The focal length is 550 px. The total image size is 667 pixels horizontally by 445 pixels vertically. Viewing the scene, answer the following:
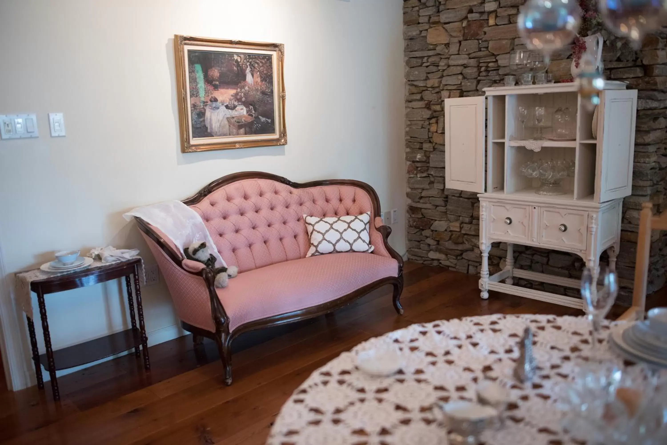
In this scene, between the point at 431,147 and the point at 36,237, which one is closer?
the point at 36,237

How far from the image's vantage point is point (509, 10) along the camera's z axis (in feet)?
12.8

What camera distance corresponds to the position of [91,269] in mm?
2740

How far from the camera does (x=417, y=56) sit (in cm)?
452

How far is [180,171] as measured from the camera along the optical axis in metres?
3.39

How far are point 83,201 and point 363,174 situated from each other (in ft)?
7.22

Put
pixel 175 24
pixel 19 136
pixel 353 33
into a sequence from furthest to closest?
pixel 353 33
pixel 175 24
pixel 19 136

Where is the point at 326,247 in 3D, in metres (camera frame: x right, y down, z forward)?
(-0.05, 0.17, 3.61)

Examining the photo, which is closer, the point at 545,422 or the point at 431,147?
the point at 545,422

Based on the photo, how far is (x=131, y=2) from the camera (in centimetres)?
307

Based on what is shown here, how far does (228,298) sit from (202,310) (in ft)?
0.49

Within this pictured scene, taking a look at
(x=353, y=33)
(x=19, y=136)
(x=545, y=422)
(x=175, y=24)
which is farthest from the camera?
(x=353, y=33)

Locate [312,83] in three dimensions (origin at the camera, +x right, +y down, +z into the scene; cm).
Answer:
(-15, -101, 404)

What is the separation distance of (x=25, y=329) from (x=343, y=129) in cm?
254

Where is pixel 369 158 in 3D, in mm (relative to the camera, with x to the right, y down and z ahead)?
(292, -520, 4512)

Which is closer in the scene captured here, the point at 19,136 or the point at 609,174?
the point at 19,136

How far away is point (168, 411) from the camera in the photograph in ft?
8.36

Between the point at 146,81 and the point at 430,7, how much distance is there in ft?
7.71

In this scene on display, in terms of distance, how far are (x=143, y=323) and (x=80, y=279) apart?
456 millimetres

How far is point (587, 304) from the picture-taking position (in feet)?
4.25

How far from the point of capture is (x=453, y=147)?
4.05 m

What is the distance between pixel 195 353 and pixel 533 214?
2.24m

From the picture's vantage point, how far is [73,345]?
118 inches
